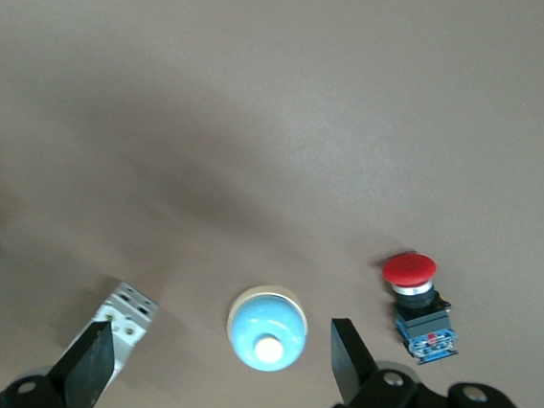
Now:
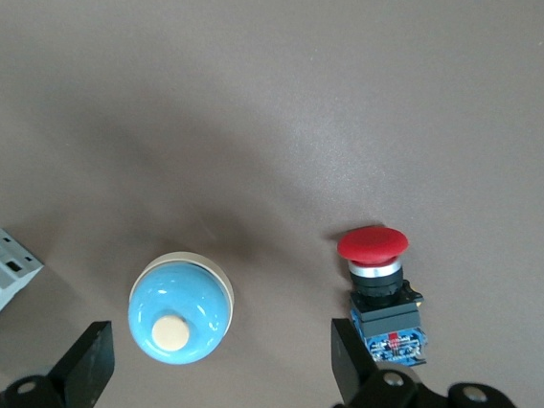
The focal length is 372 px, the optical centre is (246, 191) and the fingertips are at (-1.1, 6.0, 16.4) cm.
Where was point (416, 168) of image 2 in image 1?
[436, 206]
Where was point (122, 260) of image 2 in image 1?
[216, 297]
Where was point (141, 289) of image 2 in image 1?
[239, 319]
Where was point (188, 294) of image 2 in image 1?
[275, 319]
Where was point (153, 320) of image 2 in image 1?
[254, 342]
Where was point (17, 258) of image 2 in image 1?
[142, 303]
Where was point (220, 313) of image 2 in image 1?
[299, 329]
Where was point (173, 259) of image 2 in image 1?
[258, 293]
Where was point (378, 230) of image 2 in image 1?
[412, 257]
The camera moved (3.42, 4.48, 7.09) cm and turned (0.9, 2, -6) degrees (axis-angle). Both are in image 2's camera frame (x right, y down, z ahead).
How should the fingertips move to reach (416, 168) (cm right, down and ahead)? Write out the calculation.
In image 1: (436, 206)
Lens distortion: small
Corrected for the turn = (436, 206) rotated by (-0.9, -2, 6) degrees = (417, 230)
Parallax in y = 230 - 168 = 62 px
Pixels from centre = 230 - 191 = 39 px
Depth = (focal length * move down - pixels from centre * move ahead) / parallax = (372 * 4.48 - 39 * 7.09) / 62 = (1666.56 - 276.51) / 62 = 1390.05 / 62 = 22.4 cm
Right of the camera = (x - centre x) * depth / focal length = (416 - 246) * 22.4 / 372 = 10.2 cm
Down from the camera = (y - centre y) * depth / focal length = (168 - 191) * 22.4 / 372 = -1.4 cm
Offset = (right, down, depth) - fingertips = (10.2, -1.4, 22.4) - (-1.1, 6.0, 16.4) = (11.3, -7.4, 6.0) cm
If I closed now, would that point be between the fingertips? no
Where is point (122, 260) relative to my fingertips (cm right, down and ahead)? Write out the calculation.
In image 1: (216, 297)
Lens distortion: small
Corrected for the turn = (216, 297) rotated by (-0.9, -2, 6) degrees = (191, 299)
Parallax in x = 191 - 122 = 69 px
Pixels from centre = 191 - 246 = -55 px
Depth = (focal length * move right - pixels from centre * move ahead) / parallax = (372 * 3.42 - (-55) * 7.09) / 69 = (1272.24 - (-389.95)) / 69 = 1662.19 / 69 = 24.1 cm
Right of the camera = (x - centre x) * depth / focal length = (122 - 246) * 24.1 / 372 = -8.0 cm
Down from the camera = (y - centre y) * depth / focal length = (260 - 191) * 24.1 / 372 = 4.5 cm
Offset = (right, down, depth) - fingertips = (-8.0, 4.5, 24.1) - (-1.1, 6.0, 16.4) = (-6.9, -1.5, 7.7) cm
If I closed now, would that point be between the fingertips? no
